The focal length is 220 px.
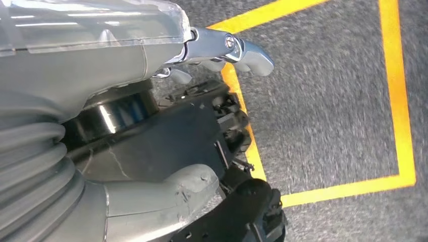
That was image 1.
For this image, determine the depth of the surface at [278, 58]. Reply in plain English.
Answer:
The surface at [278, 58] sits 0.695 m from the camera.
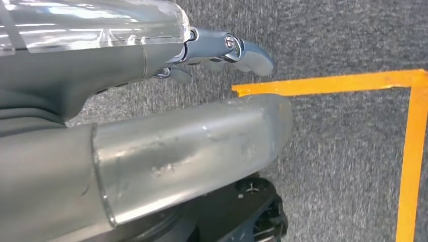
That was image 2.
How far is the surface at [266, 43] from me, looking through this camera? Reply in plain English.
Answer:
From the lens, the surface at [266, 43] is about 0.657 m away.
